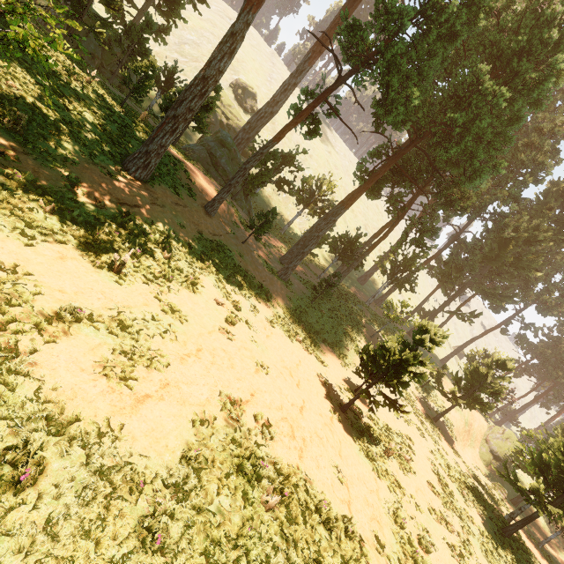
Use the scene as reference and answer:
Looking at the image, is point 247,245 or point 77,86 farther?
point 247,245

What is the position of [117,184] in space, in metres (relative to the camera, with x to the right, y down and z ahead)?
(-7.11, -4.21, 12.20)

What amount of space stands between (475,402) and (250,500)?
27063 mm

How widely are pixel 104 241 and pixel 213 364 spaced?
218 inches

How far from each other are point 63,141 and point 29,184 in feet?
12.6

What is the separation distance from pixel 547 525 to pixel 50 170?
177ft

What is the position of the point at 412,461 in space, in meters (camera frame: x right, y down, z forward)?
(7.15, 9.79, 15.40)

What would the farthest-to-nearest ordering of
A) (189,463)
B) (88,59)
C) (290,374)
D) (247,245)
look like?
(88,59)
(247,245)
(290,374)
(189,463)

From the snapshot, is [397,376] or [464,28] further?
[464,28]

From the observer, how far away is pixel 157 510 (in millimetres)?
4262

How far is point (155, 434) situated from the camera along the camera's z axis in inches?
214

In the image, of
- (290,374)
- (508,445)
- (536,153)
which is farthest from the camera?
(508,445)

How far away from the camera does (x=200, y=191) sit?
1958cm

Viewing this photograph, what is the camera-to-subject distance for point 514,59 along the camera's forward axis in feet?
55.6

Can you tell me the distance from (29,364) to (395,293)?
202 feet

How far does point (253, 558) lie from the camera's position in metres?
4.73

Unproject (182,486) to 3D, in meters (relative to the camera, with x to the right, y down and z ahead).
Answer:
(-1.72, 3.54, 4.90)

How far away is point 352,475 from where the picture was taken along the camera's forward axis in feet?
32.1

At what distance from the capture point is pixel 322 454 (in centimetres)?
898

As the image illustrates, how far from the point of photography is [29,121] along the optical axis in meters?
10.3

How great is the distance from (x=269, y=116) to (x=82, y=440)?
1283 inches

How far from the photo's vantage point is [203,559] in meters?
4.34
